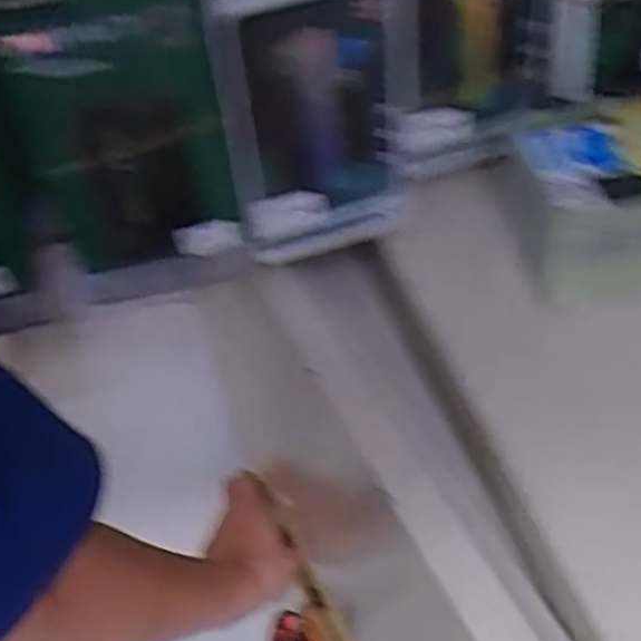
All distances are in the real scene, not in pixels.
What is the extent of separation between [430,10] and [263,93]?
0.112 meters

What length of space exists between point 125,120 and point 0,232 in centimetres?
8.5

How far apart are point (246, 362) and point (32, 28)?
43.0 centimetres

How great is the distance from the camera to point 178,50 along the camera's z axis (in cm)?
35.0

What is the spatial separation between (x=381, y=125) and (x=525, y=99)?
0.307 feet

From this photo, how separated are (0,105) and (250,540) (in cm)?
52.3

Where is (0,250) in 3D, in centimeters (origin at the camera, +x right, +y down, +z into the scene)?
(-15.5, -3.4, 40.4)

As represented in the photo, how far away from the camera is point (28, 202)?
0.391 meters

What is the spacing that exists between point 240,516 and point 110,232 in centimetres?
43.9

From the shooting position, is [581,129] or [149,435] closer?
[581,129]

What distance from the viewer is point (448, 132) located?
485 mm

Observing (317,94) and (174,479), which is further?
(174,479)

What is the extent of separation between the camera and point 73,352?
0.750 m

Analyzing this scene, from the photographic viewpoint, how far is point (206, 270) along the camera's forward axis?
44.2 centimetres

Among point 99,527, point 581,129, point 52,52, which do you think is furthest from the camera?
point 99,527

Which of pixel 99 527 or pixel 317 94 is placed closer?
pixel 317 94

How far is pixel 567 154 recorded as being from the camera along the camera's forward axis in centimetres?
43.6

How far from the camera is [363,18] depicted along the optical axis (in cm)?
38.4

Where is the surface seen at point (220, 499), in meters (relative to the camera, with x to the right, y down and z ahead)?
(-0.095, 0.169, 0.785)

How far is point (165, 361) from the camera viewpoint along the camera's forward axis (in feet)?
2.458

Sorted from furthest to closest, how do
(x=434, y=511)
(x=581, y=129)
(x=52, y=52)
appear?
(x=581, y=129) → (x=434, y=511) → (x=52, y=52)

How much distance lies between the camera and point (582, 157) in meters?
0.444

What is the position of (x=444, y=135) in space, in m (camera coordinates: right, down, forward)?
(0.071, -0.107, 0.487)
